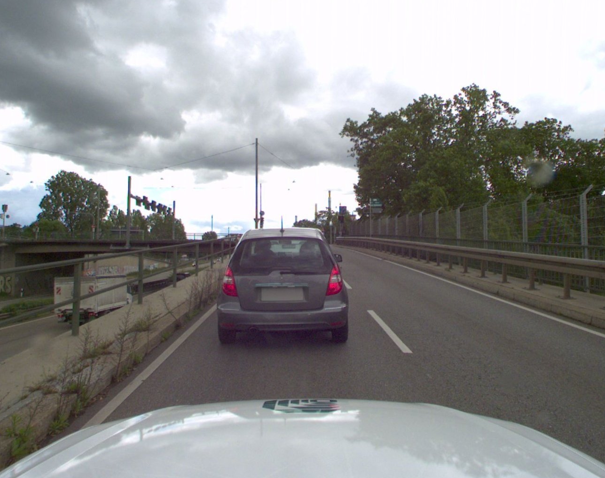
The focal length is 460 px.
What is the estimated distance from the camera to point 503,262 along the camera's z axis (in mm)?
11491

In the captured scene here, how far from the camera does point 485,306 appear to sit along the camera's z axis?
8.97 m

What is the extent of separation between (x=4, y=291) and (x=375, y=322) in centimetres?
5998

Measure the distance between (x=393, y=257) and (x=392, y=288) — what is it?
10.7 m

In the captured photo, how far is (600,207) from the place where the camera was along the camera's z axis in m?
9.33

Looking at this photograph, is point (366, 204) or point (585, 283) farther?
point (366, 204)

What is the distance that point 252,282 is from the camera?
230 inches

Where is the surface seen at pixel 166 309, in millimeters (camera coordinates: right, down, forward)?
(-2356, 1195, 7903)

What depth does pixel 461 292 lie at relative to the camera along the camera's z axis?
36.2ft

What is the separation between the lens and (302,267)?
5.93m

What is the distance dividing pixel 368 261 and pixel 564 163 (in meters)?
47.9

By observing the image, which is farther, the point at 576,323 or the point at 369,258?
the point at 369,258

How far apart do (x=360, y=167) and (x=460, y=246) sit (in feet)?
91.9

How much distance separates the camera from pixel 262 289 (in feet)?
19.5

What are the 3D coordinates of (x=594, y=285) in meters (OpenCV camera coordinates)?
(5.84, 0.91, 9.22)

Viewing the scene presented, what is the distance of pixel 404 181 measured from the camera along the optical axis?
37419 millimetres

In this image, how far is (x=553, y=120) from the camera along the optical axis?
56.7 meters

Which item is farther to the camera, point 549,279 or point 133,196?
point 133,196

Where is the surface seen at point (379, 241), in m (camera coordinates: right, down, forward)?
(4.66, 0.14, 27.54)

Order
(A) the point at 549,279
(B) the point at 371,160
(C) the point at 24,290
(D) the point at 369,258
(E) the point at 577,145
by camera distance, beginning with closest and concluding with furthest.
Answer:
1. (A) the point at 549,279
2. (D) the point at 369,258
3. (B) the point at 371,160
4. (E) the point at 577,145
5. (C) the point at 24,290

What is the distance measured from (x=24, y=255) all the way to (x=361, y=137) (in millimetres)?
45181

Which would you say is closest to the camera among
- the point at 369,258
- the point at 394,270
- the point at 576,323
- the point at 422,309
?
the point at 576,323

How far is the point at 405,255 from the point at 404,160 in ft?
54.3
